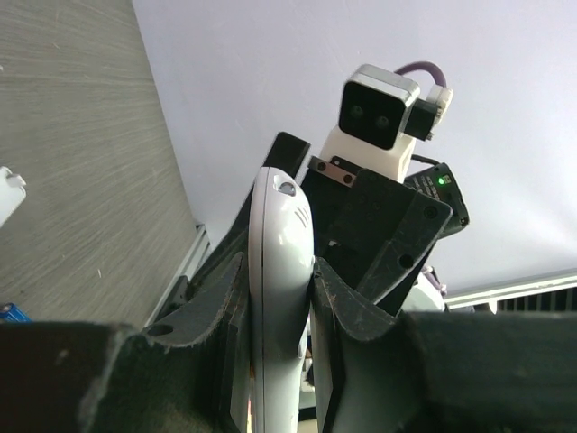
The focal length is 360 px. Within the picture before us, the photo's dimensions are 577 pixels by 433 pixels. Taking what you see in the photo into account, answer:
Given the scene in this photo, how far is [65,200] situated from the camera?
1.059 feet

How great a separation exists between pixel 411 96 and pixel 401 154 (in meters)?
0.039

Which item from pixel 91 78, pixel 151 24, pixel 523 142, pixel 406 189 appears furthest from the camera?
pixel 523 142

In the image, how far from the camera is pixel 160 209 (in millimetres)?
551

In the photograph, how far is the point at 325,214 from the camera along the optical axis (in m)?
0.239

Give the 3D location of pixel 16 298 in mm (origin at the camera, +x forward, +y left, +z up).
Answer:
(249, 194, -57)

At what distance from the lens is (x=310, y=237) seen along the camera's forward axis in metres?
0.111

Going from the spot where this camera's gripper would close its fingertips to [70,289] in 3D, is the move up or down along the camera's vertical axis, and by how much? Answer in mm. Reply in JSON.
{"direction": "down", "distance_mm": 44}

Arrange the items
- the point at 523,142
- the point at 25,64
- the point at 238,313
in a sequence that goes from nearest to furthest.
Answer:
the point at 238,313 < the point at 25,64 < the point at 523,142

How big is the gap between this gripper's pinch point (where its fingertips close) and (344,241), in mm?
84

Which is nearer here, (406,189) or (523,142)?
(406,189)

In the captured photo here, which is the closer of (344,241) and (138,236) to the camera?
(344,241)

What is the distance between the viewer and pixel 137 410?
0.043m

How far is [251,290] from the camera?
10.4 cm

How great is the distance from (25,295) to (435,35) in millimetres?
732

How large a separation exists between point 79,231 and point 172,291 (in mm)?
220

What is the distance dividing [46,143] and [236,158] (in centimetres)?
41.8

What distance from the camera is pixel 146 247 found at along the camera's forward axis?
1.557 ft

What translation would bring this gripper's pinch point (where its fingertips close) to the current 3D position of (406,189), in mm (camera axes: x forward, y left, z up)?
(65, -74, 36)

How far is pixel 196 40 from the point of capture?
63.7 centimetres

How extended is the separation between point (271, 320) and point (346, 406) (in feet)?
0.138

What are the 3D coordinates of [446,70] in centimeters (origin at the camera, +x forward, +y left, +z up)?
(67.7, -30.4, 28.5)

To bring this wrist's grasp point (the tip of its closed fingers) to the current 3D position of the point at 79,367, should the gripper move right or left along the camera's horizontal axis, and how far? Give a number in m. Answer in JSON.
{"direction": "left", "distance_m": 0.016}

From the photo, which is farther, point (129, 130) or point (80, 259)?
point (129, 130)

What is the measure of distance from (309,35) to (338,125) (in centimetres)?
48.7

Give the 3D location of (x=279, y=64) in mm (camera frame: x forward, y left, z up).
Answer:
(658, 17, 287)

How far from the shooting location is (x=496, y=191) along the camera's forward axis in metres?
0.764
